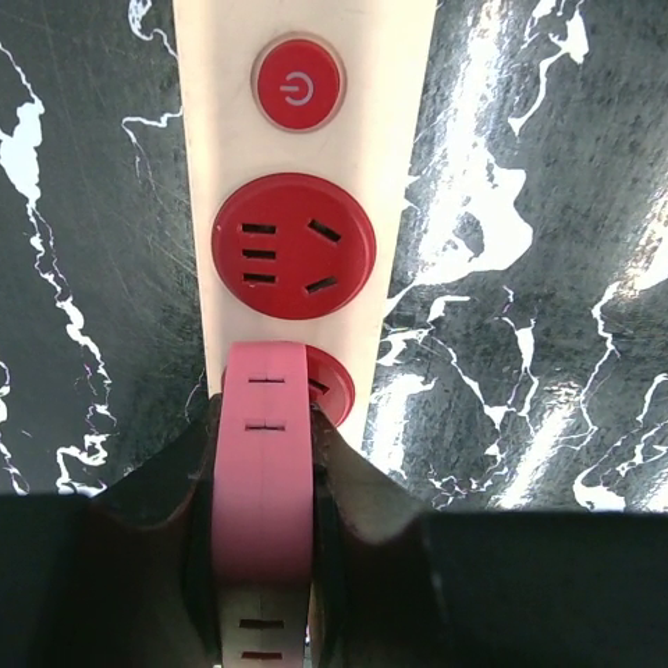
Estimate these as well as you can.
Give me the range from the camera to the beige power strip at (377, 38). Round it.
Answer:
9 cm.
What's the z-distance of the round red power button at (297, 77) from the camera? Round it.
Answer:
10 cm.
